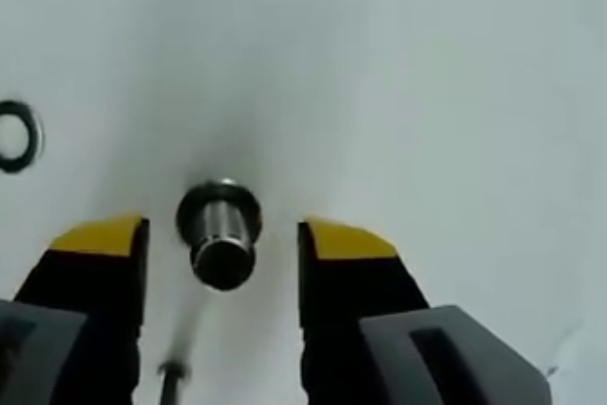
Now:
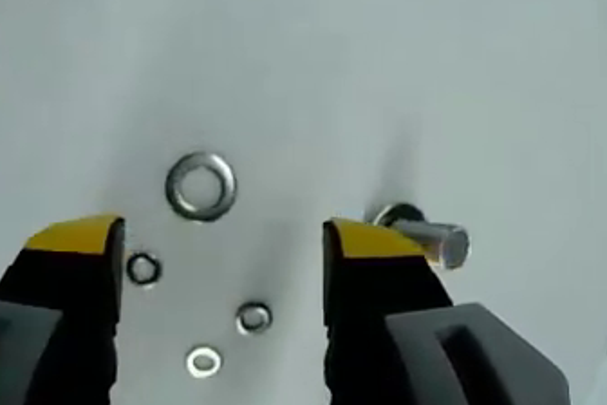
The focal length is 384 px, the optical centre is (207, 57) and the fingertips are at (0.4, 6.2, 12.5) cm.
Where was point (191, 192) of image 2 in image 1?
[5, 143]
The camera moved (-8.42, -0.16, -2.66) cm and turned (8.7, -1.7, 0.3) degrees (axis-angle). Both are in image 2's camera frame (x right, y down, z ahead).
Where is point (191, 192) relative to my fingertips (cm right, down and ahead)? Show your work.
Same point in image 1: (5, 143)
Lens distortion: too large to triangulate
Depth by eye: about 18.4 cm
Right of the camera: about -0.8 cm
Down from the camera: about 6.8 cm
From the fingertips = (right, down, depth) - fingertips = (-0.8, 6.8, 18.4) - (0.4, 6.2, 12.5) = (-1.2, 0.6, 5.9) cm
Would the fingertips close on that exact spot? no
